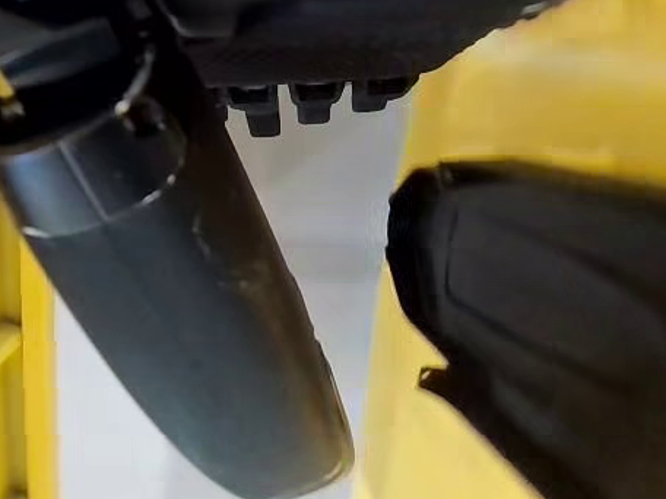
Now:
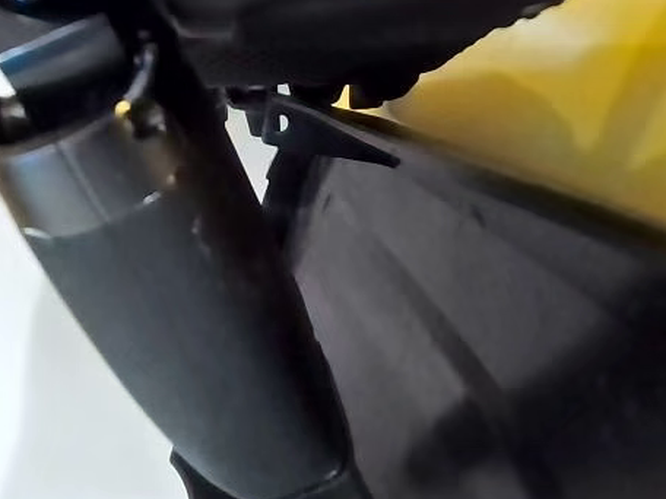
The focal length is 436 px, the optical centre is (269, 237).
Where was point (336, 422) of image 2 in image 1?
on the gripper
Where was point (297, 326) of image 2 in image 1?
on the gripper
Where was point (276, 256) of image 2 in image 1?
on the gripper
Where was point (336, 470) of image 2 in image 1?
on the gripper
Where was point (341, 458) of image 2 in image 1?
on the gripper
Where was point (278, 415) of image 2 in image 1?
on the gripper
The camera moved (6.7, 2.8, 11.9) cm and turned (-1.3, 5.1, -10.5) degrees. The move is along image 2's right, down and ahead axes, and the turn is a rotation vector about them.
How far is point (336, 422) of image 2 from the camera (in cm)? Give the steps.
Same point in image 1: it moves with the camera, so can't triangulate
Depth ~ 8.7 cm
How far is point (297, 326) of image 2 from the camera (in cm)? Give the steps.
Same point in image 1: it moves with the camera, so can't triangulate
Depth ~ 7.6 cm
